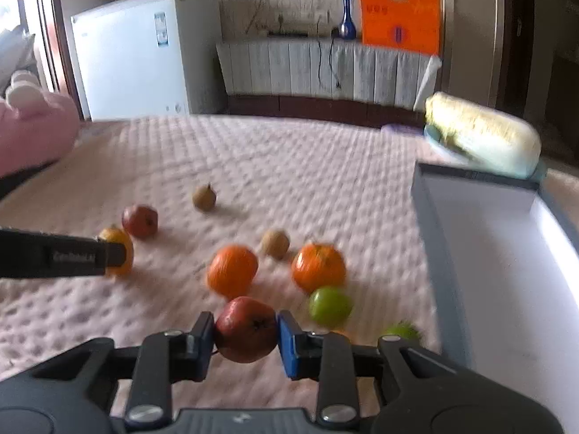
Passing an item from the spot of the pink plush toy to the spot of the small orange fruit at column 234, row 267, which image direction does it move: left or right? Right
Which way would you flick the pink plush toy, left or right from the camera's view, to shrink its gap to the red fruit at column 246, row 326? Right
